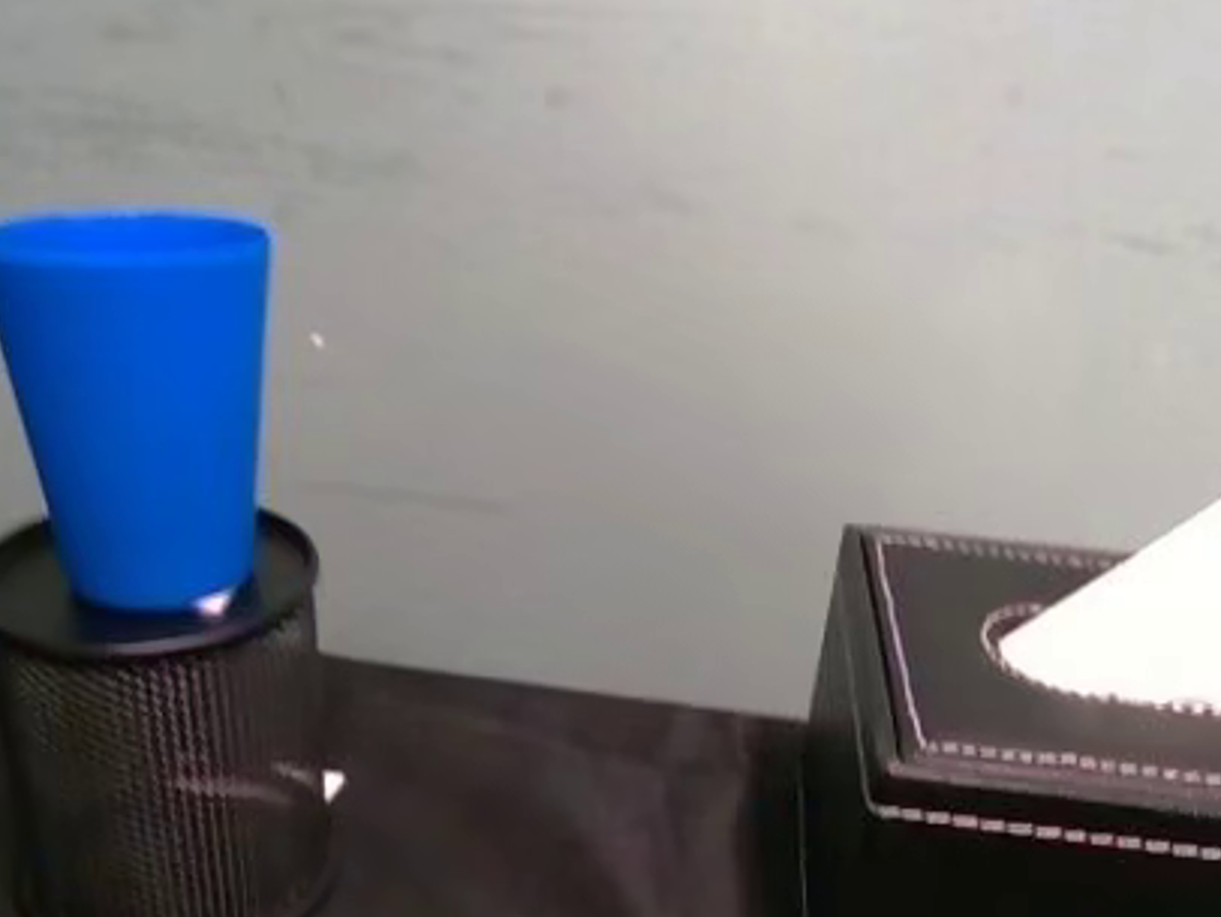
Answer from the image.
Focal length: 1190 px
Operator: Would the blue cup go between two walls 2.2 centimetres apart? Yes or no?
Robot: No.
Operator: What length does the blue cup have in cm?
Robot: About 9.5 centimetres.
